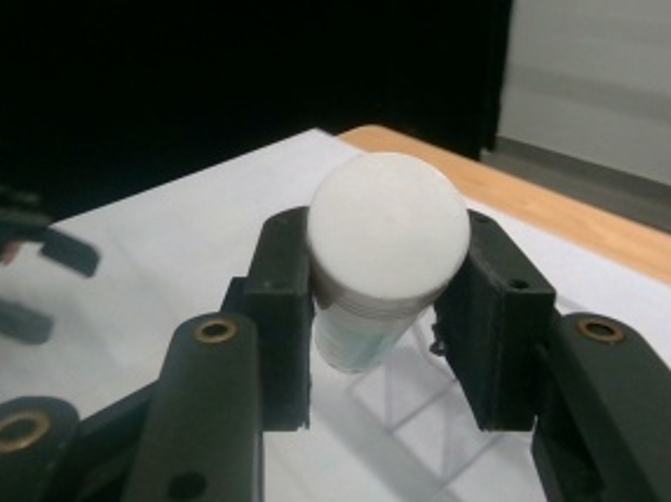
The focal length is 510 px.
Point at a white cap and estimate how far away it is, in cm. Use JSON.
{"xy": [388, 221], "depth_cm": 8.5}
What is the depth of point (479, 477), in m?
0.268
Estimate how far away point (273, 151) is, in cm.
65.3
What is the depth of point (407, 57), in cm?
132.0
